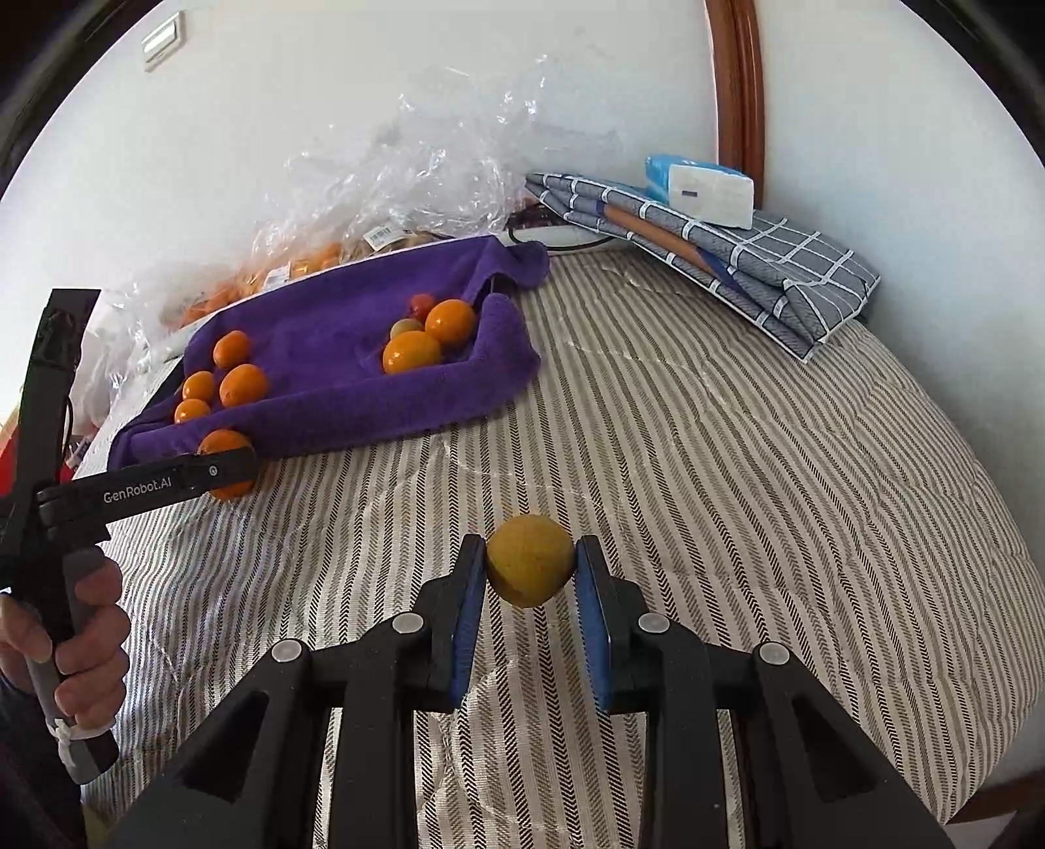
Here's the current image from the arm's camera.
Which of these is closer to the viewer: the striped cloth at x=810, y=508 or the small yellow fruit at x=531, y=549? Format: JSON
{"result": "small yellow fruit"}
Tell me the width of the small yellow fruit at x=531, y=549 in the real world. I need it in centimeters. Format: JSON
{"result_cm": 2.4}
